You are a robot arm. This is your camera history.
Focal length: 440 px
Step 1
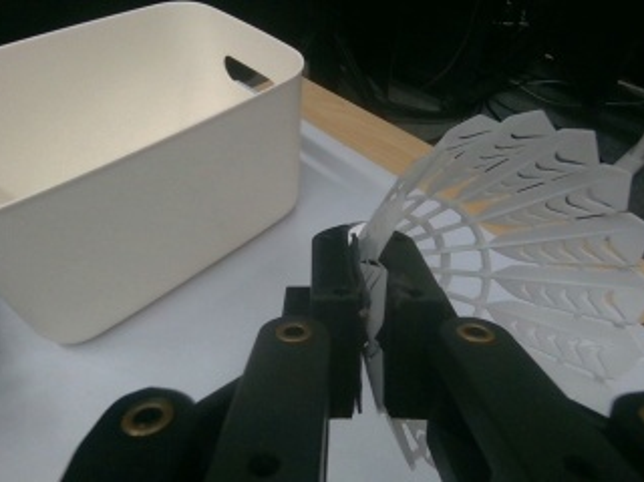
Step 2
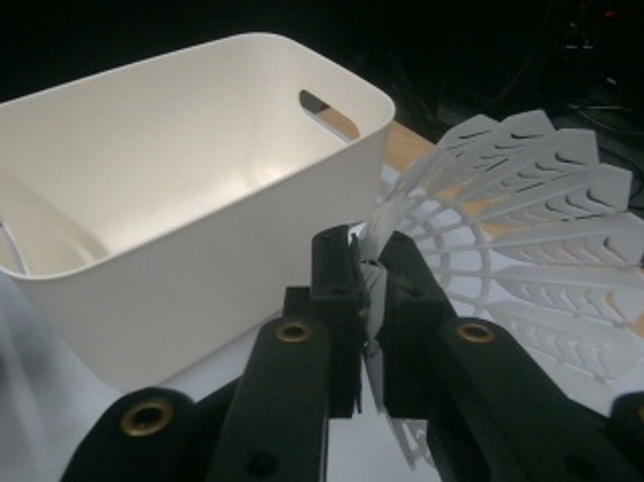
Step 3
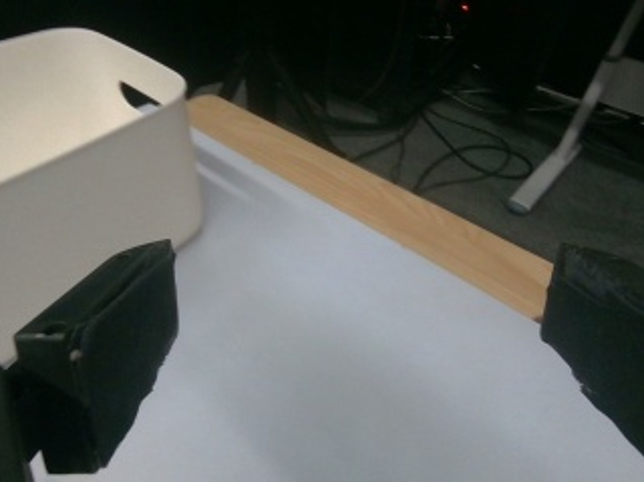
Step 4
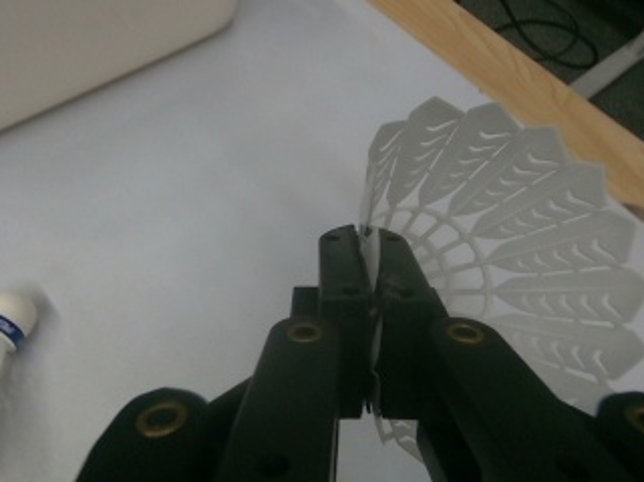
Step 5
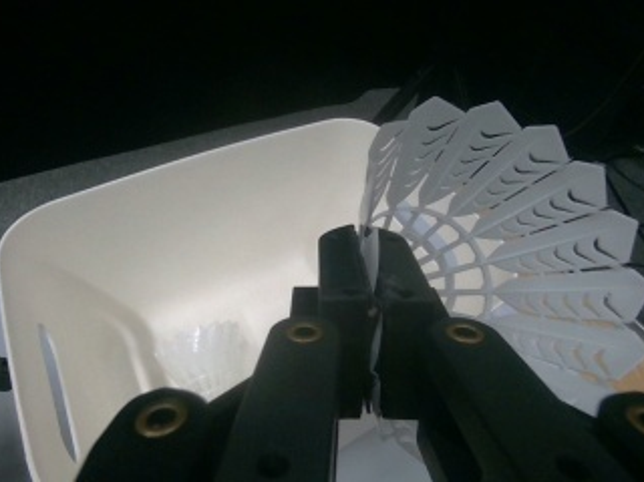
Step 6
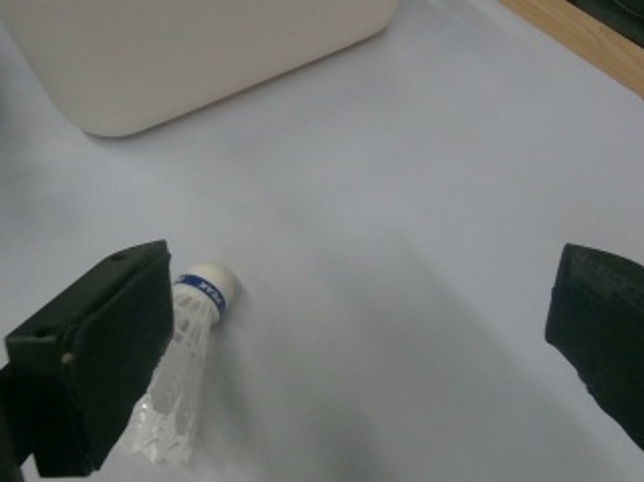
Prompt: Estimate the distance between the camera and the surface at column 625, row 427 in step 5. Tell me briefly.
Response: Maybe 5.6 cm.

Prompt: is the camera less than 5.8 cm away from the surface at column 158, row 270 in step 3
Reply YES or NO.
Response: NO

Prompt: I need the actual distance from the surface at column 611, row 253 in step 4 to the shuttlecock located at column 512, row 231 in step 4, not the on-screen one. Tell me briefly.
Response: approx 3.1 cm

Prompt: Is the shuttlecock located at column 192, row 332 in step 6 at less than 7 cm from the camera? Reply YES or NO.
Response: NO

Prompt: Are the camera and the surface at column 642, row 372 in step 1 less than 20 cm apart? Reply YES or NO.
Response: NO

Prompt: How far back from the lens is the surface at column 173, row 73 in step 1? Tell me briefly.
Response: Maybe 42.9 cm.

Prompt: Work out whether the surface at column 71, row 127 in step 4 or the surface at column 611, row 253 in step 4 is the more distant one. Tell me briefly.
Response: the surface at column 71, row 127 in step 4

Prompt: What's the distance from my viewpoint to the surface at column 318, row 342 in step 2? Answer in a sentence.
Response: The surface at column 318, row 342 in step 2 sits about 7.2 cm away.

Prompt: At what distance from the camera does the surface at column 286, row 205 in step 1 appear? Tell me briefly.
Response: Looks like 39.7 cm.

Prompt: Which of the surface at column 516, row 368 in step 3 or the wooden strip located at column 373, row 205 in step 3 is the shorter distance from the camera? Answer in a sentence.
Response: The closer one is the surface at column 516, row 368 in step 3.

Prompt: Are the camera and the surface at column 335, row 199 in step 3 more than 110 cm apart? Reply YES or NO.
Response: NO

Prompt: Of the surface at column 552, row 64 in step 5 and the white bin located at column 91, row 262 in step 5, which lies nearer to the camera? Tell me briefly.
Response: the white bin located at column 91, row 262 in step 5

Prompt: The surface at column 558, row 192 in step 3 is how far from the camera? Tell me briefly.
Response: Somewhere near 148.6 cm.

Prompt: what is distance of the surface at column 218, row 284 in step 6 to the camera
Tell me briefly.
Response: Somewhere near 19.3 cm.

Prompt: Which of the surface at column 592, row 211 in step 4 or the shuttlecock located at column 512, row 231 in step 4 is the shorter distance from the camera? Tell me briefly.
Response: Looks like the surface at column 592, row 211 in step 4.

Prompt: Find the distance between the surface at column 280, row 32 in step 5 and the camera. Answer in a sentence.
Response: The camera is 121.1 cm from the surface at column 280, row 32 in step 5.

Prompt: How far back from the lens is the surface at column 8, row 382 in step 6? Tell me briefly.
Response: Estimated at 6.0 cm.

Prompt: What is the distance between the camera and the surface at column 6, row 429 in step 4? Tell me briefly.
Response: It's 19.4 cm away.

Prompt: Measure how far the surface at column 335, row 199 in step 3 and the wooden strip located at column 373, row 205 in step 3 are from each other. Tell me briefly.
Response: Looks like 4.4 cm.

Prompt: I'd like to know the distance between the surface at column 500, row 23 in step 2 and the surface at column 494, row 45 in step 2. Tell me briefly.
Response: They're about 7.0 cm apart.

